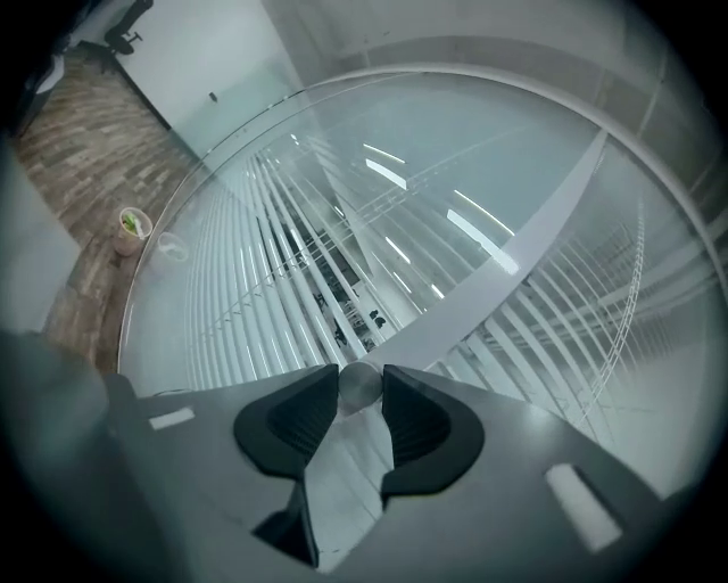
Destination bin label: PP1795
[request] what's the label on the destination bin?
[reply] PP1795
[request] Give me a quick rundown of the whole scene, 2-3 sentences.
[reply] A wide fisheye view looks past two black gripper fingers at a big, shiny round surface full of reflections of blinds and ceiling lights. A round grey metallic piece sits between the fingertips. At the upper left there's wood-look flooring, a pale wall and a small bin with something green in it.
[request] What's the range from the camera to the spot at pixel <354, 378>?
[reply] About 10.1 cm from the camera.
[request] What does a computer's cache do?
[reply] It keeps frequently used data close at hand so it can be accessed faster.
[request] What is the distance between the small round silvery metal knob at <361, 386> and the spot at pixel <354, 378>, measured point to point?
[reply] That's roughly 0.7 cm.
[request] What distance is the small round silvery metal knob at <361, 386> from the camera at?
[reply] I'd say 9.9 cm.
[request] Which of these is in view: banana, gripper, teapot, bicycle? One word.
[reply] Gripper
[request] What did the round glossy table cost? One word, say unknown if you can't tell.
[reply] Unknown
